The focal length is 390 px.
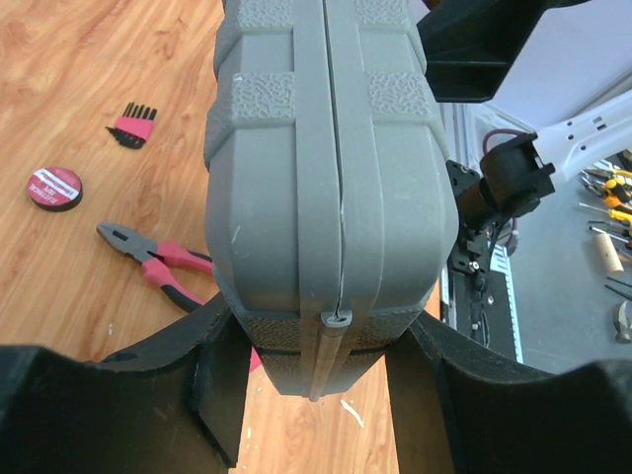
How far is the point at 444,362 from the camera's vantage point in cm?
7.4

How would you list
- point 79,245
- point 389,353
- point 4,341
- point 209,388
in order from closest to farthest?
point 209,388 < point 389,353 < point 4,341 < point 79,245

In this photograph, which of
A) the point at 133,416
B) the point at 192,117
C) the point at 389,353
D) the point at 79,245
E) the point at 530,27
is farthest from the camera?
the point at 192,117

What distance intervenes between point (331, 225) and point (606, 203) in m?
0.933

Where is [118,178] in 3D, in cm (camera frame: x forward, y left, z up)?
(39.4, 21.0, 6.4)

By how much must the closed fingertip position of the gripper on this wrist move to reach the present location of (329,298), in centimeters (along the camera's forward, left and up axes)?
(-8.4, -0.2, 0.9)

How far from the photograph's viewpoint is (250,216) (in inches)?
2.40

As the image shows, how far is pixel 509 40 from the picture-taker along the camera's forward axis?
0.180 m

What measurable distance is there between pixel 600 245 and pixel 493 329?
0.348 m

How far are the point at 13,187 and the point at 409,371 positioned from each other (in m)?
0.408

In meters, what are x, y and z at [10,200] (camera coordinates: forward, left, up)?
(0.343, 0.281, 0.036)

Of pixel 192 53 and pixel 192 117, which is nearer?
pixel 192 117

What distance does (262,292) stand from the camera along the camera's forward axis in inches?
2.55

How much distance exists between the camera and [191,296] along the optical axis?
0.356 metres

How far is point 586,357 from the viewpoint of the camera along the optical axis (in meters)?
0.564

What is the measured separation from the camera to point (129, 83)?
0.450 metres

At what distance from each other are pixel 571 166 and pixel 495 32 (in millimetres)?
335

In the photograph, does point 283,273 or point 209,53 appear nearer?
point 283,273

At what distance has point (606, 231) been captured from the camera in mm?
737

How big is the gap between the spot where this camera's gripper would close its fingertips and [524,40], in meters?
0.148

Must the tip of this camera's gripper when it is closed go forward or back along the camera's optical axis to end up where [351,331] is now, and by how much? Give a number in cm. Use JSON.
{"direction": "back", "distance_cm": 6.9}

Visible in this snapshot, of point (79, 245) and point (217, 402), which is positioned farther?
point (79, 245)

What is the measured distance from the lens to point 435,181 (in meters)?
0.066

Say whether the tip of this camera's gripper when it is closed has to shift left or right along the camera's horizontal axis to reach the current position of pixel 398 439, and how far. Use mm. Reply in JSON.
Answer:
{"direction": "right", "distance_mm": 20}

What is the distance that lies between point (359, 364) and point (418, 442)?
3.4 centimetres

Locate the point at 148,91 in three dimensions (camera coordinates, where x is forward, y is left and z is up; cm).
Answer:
(45.6, 20.7, 17.8)

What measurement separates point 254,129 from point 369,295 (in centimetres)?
3.5
